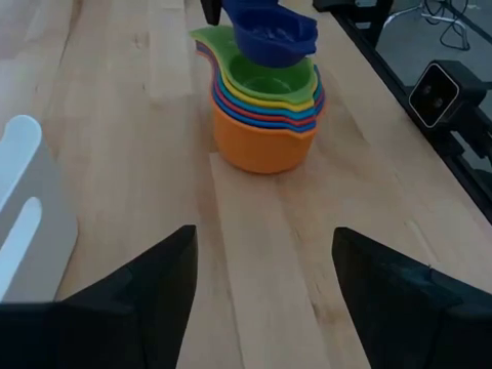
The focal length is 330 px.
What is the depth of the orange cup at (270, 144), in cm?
24.2
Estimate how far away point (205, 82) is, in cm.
33.1
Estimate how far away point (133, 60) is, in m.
0.349
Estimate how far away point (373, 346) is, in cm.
8.3
